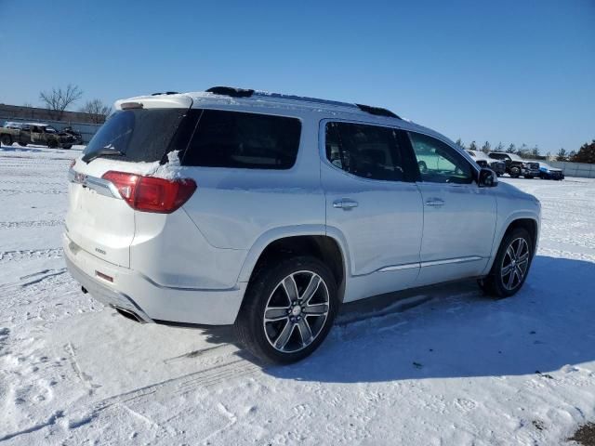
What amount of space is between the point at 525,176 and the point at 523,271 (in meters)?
31.9

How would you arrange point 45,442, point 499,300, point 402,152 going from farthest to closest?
1. point 499,300
2. point 402,152
3. point 45,442

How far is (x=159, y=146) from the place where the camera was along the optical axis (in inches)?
116

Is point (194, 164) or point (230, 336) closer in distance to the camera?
point (194, 164)

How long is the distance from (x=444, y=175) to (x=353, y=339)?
1.83 m

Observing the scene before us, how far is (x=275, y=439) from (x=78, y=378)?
1.38 m

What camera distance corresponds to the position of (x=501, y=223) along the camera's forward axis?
494 centimetres

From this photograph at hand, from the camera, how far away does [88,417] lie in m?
2.64

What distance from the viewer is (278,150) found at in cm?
330

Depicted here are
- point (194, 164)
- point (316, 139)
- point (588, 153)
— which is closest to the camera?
point (194, 164)

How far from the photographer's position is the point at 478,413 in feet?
9.55

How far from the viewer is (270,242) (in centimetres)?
318

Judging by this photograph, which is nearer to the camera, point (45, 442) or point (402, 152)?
point (45, 442)

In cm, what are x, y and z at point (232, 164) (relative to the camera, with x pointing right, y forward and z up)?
(-42, 303, 37)

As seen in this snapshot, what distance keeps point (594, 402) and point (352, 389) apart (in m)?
1.59

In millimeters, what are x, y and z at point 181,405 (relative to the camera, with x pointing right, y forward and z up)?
(-695, 2822, -1097)

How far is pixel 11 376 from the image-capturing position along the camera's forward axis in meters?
3.00

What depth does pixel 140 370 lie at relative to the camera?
125 inches

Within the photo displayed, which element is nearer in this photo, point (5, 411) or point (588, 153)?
point (5, 411)

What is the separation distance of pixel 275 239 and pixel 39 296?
8.55 feet

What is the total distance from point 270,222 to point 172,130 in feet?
2.80

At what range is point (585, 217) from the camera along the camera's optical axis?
12266 millimetres

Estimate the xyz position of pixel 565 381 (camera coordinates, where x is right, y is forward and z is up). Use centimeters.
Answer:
(192, 337, -114)
